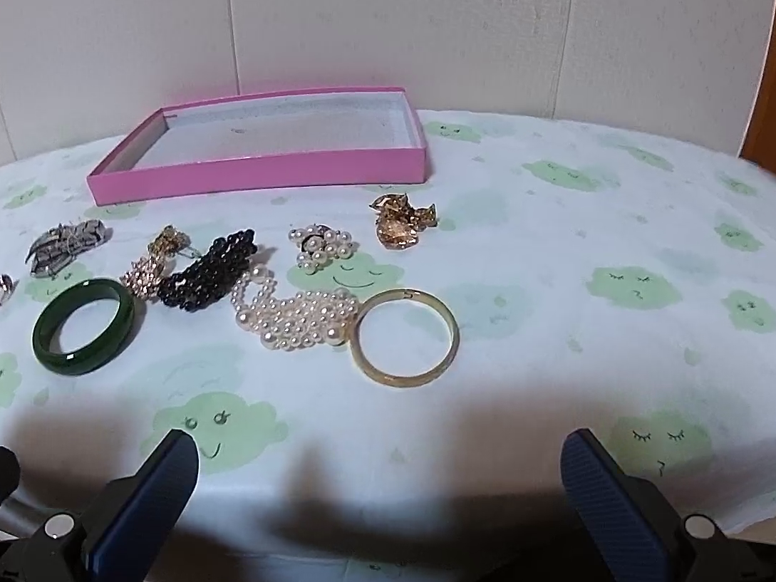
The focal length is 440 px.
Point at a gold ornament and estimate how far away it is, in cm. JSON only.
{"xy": [401, 221], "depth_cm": 28.5}
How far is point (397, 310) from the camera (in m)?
0.235
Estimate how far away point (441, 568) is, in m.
0.181
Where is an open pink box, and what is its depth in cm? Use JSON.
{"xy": [264, 171], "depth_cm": 32.2}
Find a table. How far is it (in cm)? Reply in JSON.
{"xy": [628, 206], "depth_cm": 32.5}
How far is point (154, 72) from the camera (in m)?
0.426
